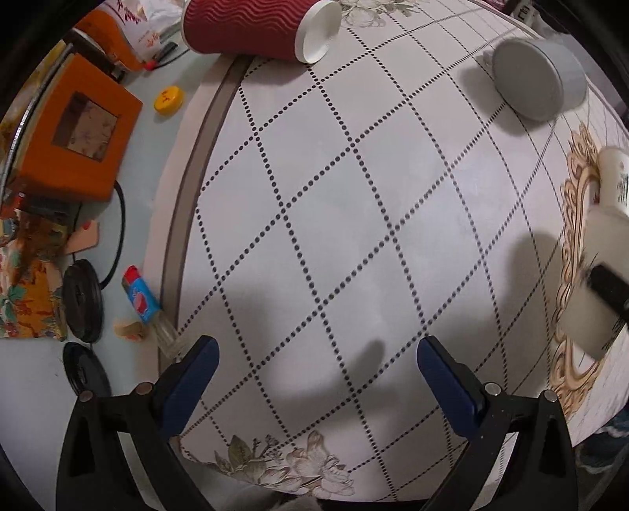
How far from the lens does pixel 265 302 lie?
0.147m

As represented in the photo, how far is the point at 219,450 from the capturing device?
0.151 metres

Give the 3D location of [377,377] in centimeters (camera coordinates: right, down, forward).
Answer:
(3.9, 7.2, 14.1)

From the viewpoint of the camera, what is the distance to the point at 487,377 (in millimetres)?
133

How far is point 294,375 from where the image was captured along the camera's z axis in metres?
0.145

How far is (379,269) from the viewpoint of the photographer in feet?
0.463

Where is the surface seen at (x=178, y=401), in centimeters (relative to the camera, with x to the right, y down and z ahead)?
(-5.0, 4.9, 6.7)

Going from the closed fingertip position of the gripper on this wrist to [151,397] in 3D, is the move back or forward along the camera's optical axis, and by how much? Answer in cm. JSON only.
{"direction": "back", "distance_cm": 7.1}

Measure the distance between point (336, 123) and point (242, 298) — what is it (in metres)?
0.133

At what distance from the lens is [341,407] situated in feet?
0.467

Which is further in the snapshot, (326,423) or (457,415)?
(326,423)

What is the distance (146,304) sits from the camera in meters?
0.148

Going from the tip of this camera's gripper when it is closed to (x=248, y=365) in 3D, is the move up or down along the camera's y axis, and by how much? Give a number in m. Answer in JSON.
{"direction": "down", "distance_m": 0.032}

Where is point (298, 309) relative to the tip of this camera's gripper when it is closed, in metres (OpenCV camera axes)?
(-0.011, -0.008, 0.015)

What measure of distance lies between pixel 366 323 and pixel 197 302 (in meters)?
0.113

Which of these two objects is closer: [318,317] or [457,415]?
[457,415]

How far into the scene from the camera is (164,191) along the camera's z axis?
0.509 ft

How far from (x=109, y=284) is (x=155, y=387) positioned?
0.576 ft

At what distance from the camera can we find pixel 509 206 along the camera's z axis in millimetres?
132

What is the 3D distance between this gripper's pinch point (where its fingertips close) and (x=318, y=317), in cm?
1.4

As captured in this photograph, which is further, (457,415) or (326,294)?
(326,294)

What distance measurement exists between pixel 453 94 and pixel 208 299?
0.246 m

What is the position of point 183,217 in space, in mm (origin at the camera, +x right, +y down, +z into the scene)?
(-96, -35, 153)

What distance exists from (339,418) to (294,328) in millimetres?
73

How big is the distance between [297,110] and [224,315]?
0.152m
